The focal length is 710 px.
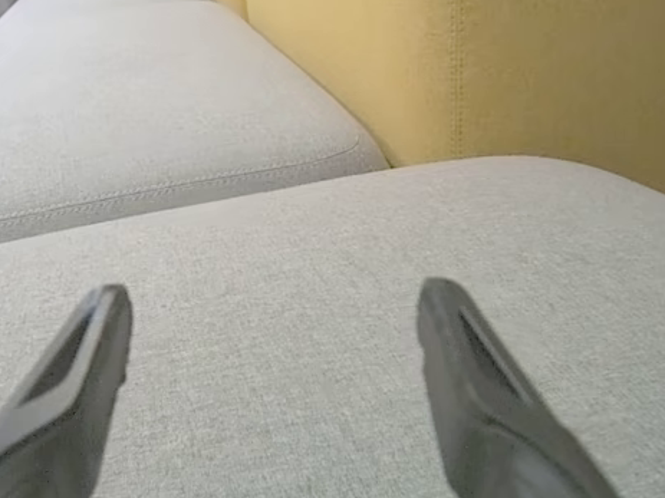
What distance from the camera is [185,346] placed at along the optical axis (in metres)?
0.324

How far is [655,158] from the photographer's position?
0.711 meters

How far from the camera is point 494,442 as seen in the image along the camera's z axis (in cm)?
8.2

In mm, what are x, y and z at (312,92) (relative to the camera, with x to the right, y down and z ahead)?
(-24, -182, 821)

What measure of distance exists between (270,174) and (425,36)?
0.620 ft

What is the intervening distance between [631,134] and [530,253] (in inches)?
14.16

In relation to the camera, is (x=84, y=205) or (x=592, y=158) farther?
(x=592, y=158)

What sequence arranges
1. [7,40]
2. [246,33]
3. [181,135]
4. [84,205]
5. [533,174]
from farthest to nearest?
1. [7,40]
2. [246,33]
3. [181,135]
4. [84,205]
5. [533,174]

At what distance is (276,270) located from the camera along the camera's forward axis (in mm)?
386

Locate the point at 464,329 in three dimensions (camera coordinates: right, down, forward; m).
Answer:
(0.018, 0.011, 0.097)

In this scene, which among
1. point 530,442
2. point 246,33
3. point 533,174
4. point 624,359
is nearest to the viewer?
point 530,442

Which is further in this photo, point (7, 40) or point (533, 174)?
point (7, 40)

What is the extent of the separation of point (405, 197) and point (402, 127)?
26.3 centimetres

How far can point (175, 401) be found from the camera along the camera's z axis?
291mm

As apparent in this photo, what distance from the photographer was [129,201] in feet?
2.061

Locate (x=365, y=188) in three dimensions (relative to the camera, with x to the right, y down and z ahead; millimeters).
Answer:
(23, -43, 503)

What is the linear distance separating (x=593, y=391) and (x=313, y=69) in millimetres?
790

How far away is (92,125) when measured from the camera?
0.715 m

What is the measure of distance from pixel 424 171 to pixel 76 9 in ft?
4.216

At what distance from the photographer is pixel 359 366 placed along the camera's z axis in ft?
1.011

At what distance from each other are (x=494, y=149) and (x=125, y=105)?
15.51 inches

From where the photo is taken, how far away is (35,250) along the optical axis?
1.448 ft

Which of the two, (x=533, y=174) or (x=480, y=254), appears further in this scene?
(x=533, y=174)
